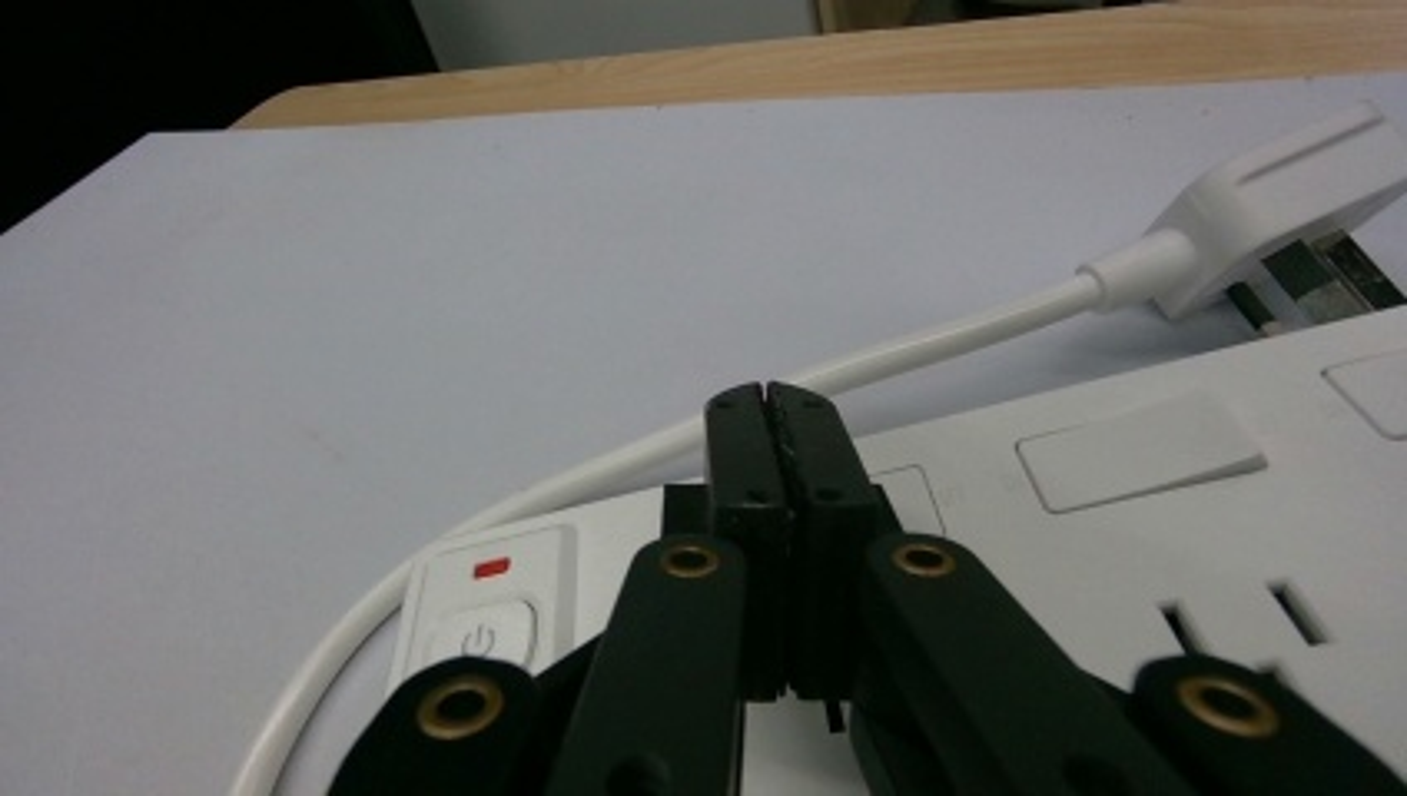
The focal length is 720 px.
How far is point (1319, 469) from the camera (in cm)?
9.5
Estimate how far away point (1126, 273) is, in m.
0.131
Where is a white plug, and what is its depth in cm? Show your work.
Position in the image: (1302, 190)
Edges: (1222, 165), (1267, 254)
Size in pixels = √((1267 − 1222)² + (254 − 165)²) = 100 px
Physical size ≈ 1.7 cm
Depth = focal length × physical size / size in pixels = 720 × 1.7 / 100 = 12.2 cm
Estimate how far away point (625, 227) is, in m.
0.233
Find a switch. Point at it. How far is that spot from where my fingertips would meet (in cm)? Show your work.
Where the fingertips would meet: at (759, 439), depth ≈ 11.2 cm
Switch: at (1169, 446), depth ≈ 10.3 cm
Ahead = object depth − fingertip depth = 10.3 − 11.2 = -0.9 cm
Right of the fingertips ≈ 5.8 cm
Down from the fingertips ≈ 0.0 cm
Straight-line distance = √(ahead² + right² + down²) = √((-0.9)² + 5.8² + 0.0²) = 5.9 cm
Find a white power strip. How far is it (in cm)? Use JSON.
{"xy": [1169, 495], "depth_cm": 9.9}
